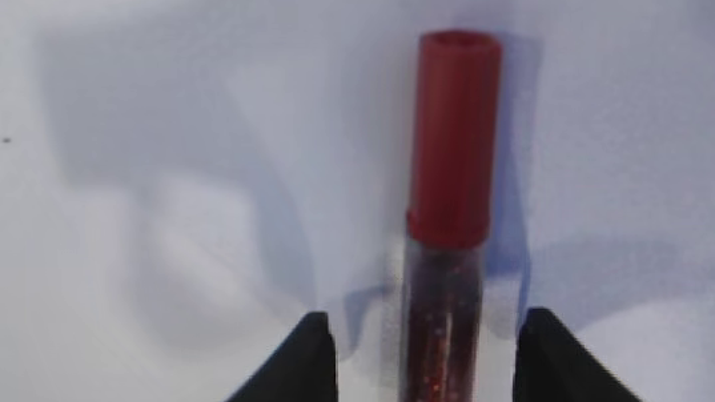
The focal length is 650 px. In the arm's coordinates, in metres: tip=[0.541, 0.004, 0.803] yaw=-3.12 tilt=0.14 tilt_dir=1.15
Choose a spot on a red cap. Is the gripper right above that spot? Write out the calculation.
Red cap: pixel (453, 137)
Spot straight below the gripper: (422, 329)
Gap right in the picture ≈ 0.005 m
Gap up in the picture ≈ 0.041 m
Picture right, in the arm's axes = (cos(yaw), sin(yaw)) = (cos(-3.12), sin(-3.12)) = (-1.000, -0.022)
Picture up, in the arm's axes = (-sin(yaw), cos(yaw)) = (0.022, -1.000)
Move = gap right × picture right + gap up × picture up = 0.005 × (-1.000, -0.022) + 0.041 × (0.022, -1.000) = (-0.004, -0.041) m
Target = tip + move = (0.541, 0.004) + (-0.004, -0.041) = (0.537, -0.037) m
Distance to move = √((-0.004)² + (-0.041)²) = 0.041 m
Lined up (within 0.02 m)? 0.041 ≥ 0.02, so no
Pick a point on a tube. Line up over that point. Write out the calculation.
Tube: pixel (442, 352)
Spot straight below the gripper: (422, 329)
Gap right in the picture ≈ 0.004 m
Gap up in the picture ≈ 0.000 m
Picture right, in the arm's axes = (cos(yaw), sin(yaw)) = (cos(-3.12), sin(-3.12)) = (-1.000, -0.022)
Picture up, in the arm's axes = (-sin(yaw), cos(yaw)) = (0.022, -1.000)
Move = gap right × picture right + gap up × picture up = 0.004 × (-1.000, -0.022) + 0.000 × (0.022, -1.000) = (-0.004, 0.000) m
Target = tip + move = (0.541, 0.004) + (-0.004, 0.000) = (0.537, 0.004) m
Distance to move = √((-0.004)² + 0.000²) = 0.004 m
Lined up before the move (within 0.02 m)? 0.004 < 0.02, so yes
